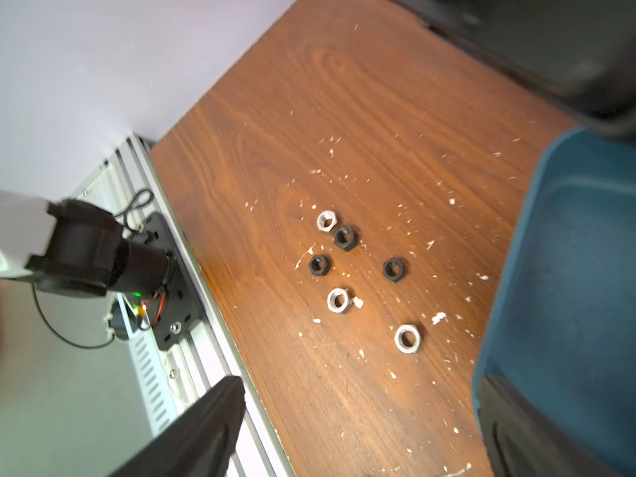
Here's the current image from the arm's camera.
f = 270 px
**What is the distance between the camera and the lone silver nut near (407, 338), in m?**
I'd estimate 0.249 m.

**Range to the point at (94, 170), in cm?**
It's roughly 59.9 cm from the lens.

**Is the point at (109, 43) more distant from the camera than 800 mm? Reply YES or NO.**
NO

